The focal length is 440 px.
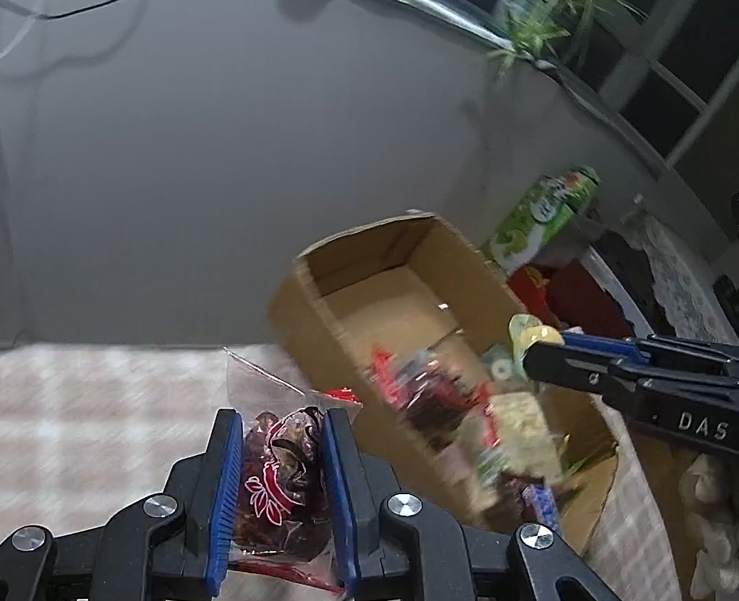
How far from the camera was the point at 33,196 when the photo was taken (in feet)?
1.544

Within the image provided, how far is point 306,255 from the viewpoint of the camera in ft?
0.838

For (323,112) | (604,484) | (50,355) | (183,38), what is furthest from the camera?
(323,112)

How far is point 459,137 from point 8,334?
36.97 inches

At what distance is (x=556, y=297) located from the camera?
0.851 metres

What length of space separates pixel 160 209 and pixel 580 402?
0.598 meters

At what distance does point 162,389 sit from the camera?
22.2cm

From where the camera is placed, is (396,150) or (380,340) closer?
(380,340)

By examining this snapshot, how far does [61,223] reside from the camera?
529mm

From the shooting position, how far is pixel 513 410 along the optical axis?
29.6 centimetres

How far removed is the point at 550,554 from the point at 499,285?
29.7 cm

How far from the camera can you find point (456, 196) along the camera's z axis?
0.826 m

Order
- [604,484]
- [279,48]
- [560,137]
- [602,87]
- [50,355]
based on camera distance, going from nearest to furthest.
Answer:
[50,355] < [604,484] < [279,48] < [560,137] < [602,87]

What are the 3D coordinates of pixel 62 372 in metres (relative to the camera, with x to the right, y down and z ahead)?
(-0.165, 0.039, 0.193)

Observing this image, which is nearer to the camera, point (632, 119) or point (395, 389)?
point (395, 389)

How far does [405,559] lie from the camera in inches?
2.73

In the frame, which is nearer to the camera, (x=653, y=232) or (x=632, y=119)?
(x=653, y=232)

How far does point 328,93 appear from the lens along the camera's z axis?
55.0 cm

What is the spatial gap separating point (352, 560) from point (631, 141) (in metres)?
1.106

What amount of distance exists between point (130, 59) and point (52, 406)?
1.382 feet

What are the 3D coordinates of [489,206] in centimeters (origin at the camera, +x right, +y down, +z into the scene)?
(25.8, -19.6, 88.7)

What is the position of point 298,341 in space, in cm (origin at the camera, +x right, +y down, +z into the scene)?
(-4.3, 2.5, 26.4)

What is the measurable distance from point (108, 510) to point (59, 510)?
2.6cm
